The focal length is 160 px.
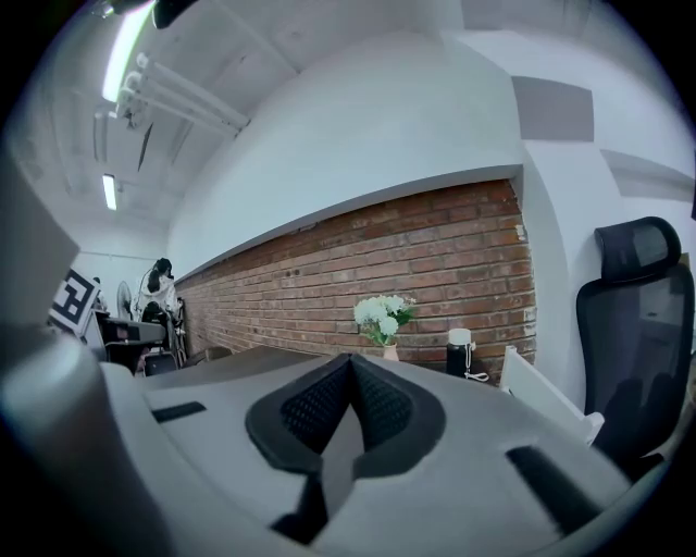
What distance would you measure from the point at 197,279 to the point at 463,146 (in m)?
2.70

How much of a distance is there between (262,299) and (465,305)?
3.609 ft

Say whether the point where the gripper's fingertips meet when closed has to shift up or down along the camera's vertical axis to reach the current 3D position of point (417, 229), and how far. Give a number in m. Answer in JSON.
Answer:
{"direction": "up", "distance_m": 0.229}

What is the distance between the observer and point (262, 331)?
38.83 inches

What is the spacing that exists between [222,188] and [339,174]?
127.2 centimetres

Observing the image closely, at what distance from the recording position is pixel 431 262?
58.3 cm

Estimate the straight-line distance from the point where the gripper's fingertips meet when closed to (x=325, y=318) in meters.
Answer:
0.69

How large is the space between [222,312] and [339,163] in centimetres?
154.2

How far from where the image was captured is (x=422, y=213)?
0.60 meters

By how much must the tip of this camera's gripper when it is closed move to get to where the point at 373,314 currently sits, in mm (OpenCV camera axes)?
(72, 58, 321)

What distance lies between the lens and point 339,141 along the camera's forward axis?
0.63m

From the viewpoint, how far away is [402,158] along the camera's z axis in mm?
510

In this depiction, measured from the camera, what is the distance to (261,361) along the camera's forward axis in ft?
2.28

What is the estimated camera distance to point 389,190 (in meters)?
0.55

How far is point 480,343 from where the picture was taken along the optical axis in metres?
0.48

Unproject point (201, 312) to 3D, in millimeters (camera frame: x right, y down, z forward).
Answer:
(-1773, 474, 1561)

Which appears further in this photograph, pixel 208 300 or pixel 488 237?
pixel 208 300

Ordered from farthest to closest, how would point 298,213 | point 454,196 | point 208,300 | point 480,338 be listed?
1. point 208,300
2. point 298,213
3. point 454,196
4. point 480,338

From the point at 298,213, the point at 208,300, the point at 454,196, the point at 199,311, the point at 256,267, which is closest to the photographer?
the point at 454,196

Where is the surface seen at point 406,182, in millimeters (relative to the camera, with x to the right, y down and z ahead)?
(196, -313, 506)

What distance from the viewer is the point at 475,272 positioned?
20.05 inches

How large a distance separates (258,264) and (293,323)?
0.48m

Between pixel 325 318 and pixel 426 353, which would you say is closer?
pixel 426 353

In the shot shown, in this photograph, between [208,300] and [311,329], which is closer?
[311,329]

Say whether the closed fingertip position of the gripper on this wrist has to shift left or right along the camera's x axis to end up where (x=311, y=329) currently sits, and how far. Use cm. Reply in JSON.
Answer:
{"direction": "left", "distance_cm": 18.5}

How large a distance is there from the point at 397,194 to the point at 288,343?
93.2 centimetres

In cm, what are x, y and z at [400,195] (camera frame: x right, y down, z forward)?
(19.9, -30.1, 58.3)
